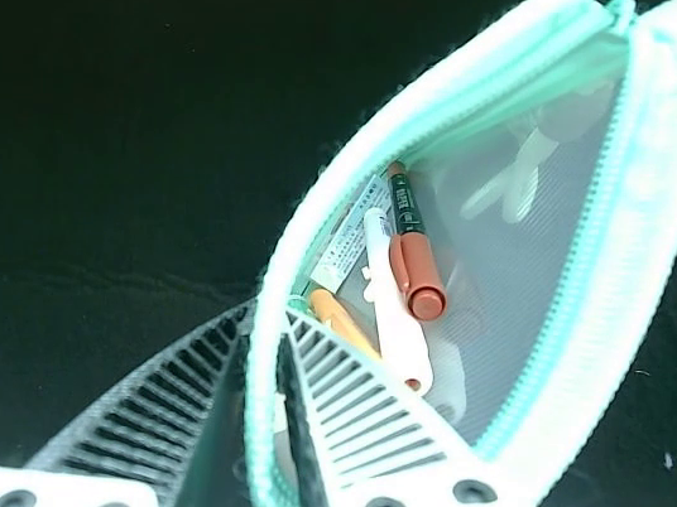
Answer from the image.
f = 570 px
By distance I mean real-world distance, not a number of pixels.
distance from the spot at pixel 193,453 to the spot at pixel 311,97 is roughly 21 cm
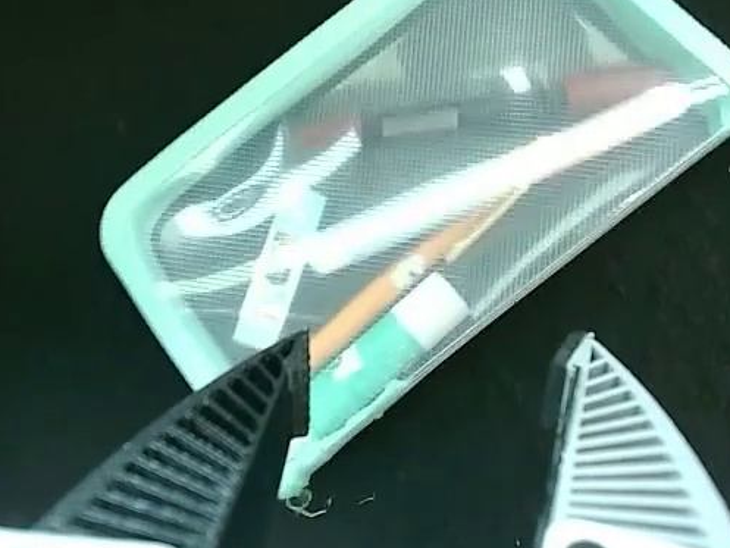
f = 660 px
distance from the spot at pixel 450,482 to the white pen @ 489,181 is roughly 12 cm
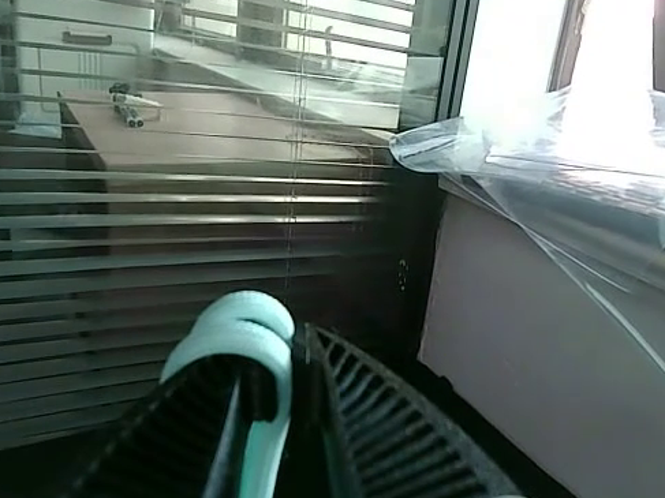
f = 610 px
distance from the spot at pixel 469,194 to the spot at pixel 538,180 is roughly 11 cm
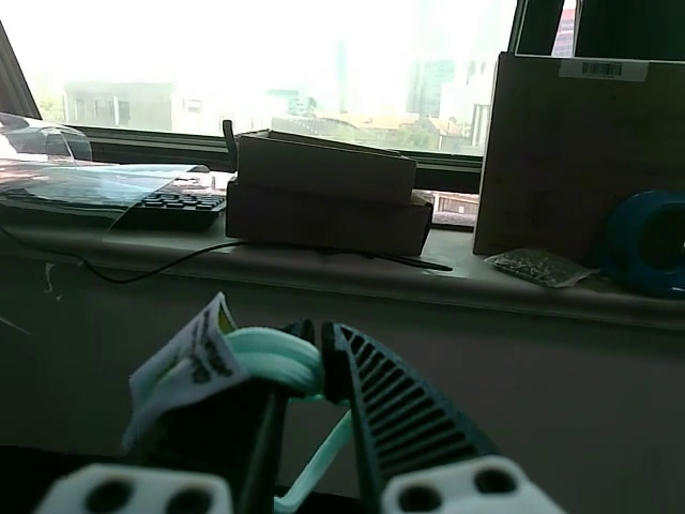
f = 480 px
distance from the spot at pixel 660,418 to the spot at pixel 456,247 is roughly 27 cm
